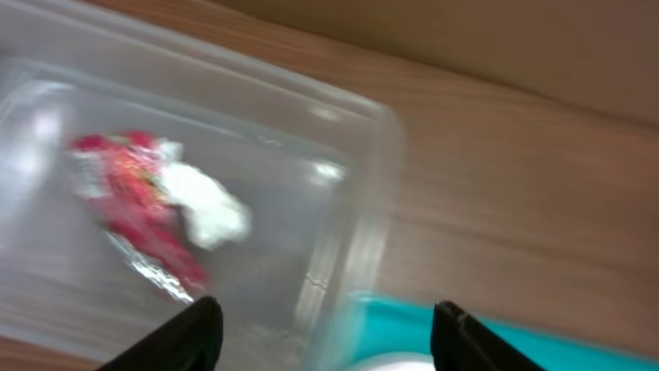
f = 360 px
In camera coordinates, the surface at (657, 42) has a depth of 27.9cm.
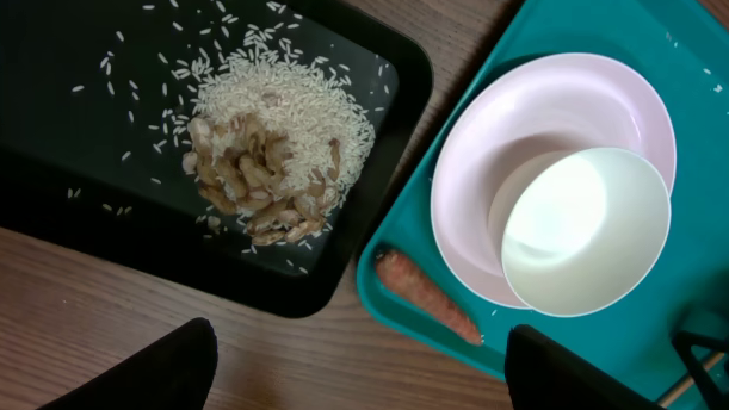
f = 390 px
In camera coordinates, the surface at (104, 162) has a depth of 24.1cm.
